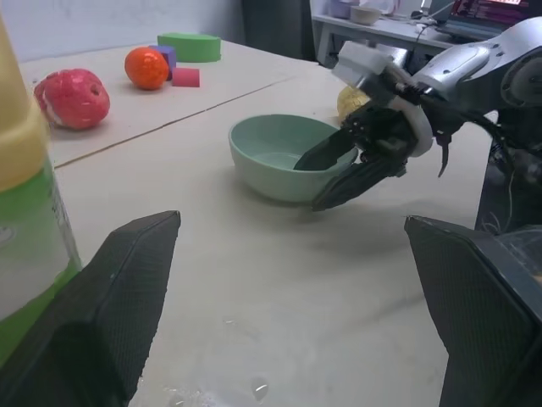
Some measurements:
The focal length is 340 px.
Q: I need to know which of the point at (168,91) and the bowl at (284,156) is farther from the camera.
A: The point at (168,91)
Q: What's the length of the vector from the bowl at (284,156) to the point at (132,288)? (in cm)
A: 31.8 cm
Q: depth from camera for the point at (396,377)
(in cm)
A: 20.6 cm
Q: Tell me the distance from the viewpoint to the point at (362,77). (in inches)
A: 9.5 in
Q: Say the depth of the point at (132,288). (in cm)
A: 6.7 cm
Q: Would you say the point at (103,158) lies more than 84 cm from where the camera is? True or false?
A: False
